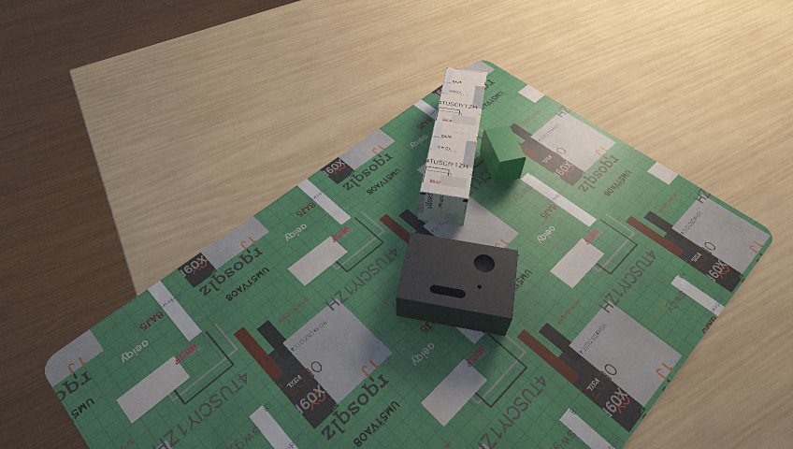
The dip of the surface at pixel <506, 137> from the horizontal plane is 0 deg.
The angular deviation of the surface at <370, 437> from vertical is 90 deg.
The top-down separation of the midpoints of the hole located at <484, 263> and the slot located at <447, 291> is 5.1 cm.
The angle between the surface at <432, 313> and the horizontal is 90 deg.
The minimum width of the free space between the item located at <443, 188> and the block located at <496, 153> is 0.6 cm.
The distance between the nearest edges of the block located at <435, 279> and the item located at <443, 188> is 4.7 cm.
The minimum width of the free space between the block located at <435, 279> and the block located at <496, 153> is 11.9 cm.
